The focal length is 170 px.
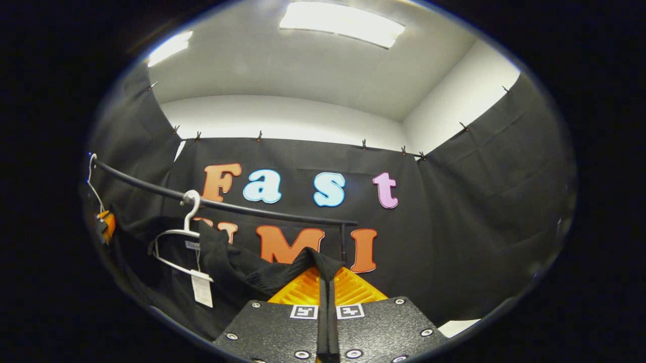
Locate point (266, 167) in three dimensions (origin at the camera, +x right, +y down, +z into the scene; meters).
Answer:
(-0.379, -0.131, 1.003)

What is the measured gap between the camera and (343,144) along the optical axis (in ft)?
3.858

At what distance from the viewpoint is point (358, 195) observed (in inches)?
38.46

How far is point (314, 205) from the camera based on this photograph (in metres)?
0.935

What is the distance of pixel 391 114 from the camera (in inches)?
87.20

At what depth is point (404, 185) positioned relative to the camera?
1.053 metres

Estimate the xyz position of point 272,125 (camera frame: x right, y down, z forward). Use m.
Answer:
(-0.551, -0.731, 1.563)

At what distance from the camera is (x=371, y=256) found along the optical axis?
2.762ft

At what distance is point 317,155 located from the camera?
109.2 cm

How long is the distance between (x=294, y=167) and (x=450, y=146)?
49.16 inches

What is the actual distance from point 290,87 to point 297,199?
184.0 cm

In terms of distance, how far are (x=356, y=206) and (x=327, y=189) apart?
21.1 centimetres

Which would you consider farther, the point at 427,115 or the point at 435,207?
the point at 427,115

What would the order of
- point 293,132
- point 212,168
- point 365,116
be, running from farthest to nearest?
1. point 365,116
2. point 293,132
3. point 212,168

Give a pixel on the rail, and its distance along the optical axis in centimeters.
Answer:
[227, 206], 30.4 centimeters

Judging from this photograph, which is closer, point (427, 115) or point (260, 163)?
point (260, 163)

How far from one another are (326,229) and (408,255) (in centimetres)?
57.1

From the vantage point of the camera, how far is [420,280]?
76.1 cm

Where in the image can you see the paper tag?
(202, 289)
